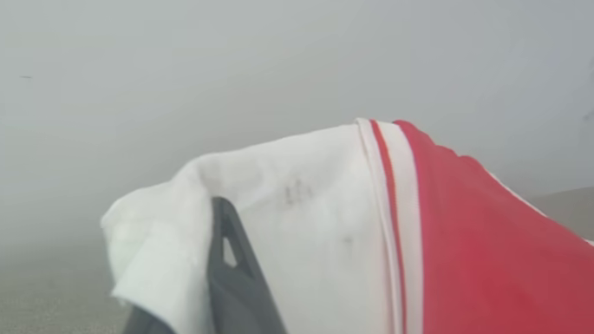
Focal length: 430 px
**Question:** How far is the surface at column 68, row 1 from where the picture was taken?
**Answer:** 41.1 centimeters

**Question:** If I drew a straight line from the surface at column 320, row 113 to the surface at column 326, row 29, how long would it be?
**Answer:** 10.9 centimeters

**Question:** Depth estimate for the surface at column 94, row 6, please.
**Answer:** 42.3 centimeters

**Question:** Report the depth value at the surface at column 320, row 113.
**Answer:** 58.2 centimeters

